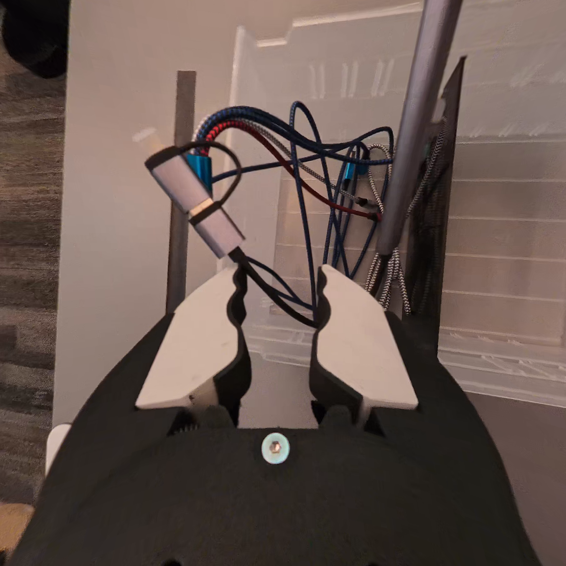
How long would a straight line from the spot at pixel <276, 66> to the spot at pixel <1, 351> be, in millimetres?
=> I get 1910 millimetres.
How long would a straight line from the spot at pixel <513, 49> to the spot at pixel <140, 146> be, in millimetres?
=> I get 341 millimetres.
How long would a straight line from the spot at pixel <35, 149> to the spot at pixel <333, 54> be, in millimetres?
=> I get 1727 millimetres.
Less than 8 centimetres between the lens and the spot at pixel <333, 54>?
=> No
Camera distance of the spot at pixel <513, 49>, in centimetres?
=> Its depth is about 14.8 centimetres.
